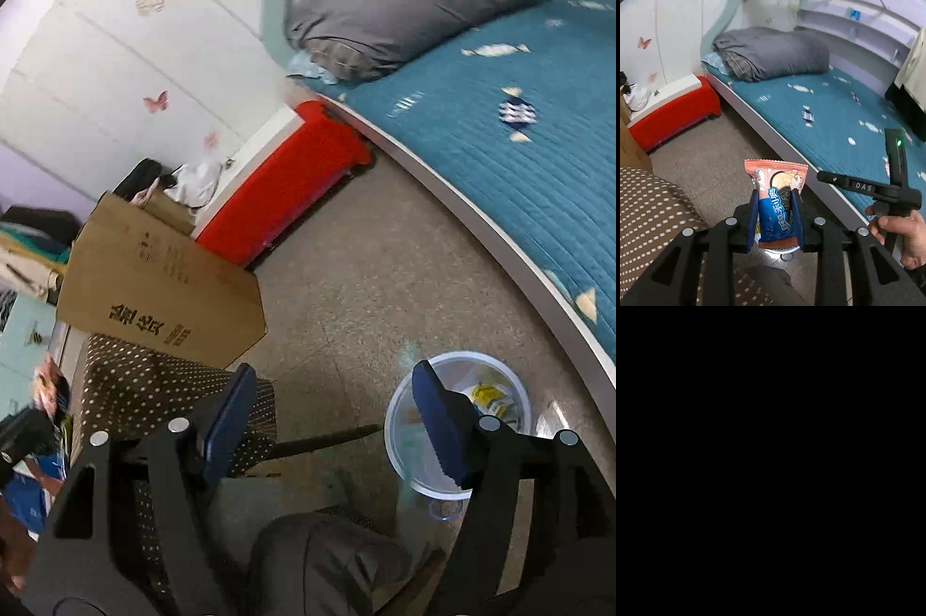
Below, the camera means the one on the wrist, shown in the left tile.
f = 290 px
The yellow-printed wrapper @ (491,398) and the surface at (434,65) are 0.79 metres apart.
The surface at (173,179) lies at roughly 1.15 metres from the camera.
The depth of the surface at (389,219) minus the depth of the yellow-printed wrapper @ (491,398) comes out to 0.46 metres.
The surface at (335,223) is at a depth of 1.16 metres.
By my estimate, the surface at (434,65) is 0.47 metres from the camera.
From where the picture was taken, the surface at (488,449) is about 0.06 metres away.
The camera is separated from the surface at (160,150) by 1.15 metres.
